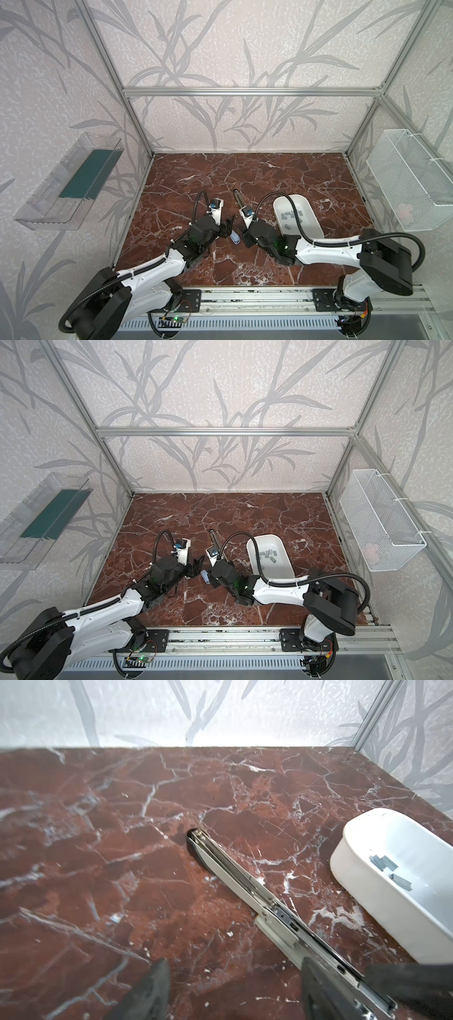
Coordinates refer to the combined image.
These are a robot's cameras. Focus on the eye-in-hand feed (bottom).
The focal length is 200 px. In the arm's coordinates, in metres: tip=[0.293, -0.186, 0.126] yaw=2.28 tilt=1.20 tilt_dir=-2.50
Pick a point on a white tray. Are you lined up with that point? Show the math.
White tray: at (381, 913)
Where the gripper would land if lowered straight down: (208, 1007)
Error right in the image ≈ 0.209 m
Error up in the image ≈ 0.091 m
Image right, in the arm's axes = (cos(yaw), sin(yaw)) = (cos(2.28), sin(2.28)) = (-0.651, 0.759)
Image up, in the arm's axes = (-sin(yaw), cos(yaw)) = (-0.759, -0.651)
Move = error right * image right + error up * image up = 0.209 * (-0.651, 0.759) + 0.091 * (-0.759, -0.651) = (-0.205, 0.099) m
Goal = tip + move = (0.293, -0.186) + (-0.205, 0.099) = (0.088, -0.087) m
Distance to move = sqrt((-0.205)^2 + 0.099^2) = 0.228 m
Lined up (within 0.02 m)? 0.228 >= 0.02, so no
